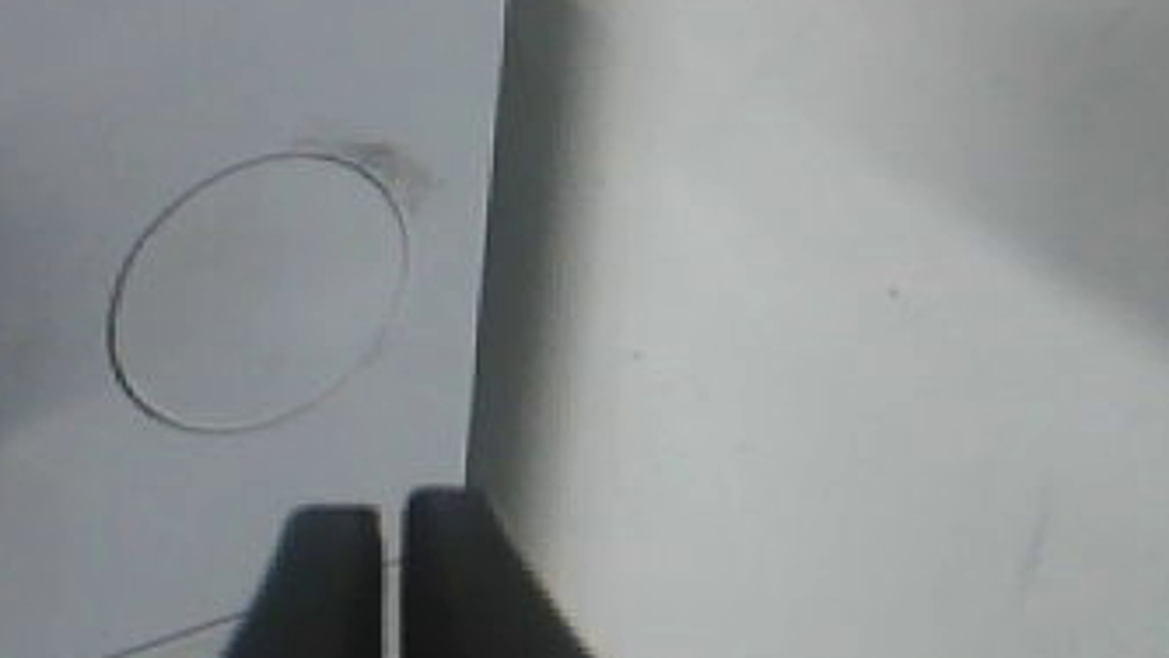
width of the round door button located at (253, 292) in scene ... 1.4 in.
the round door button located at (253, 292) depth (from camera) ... 7.4 in.
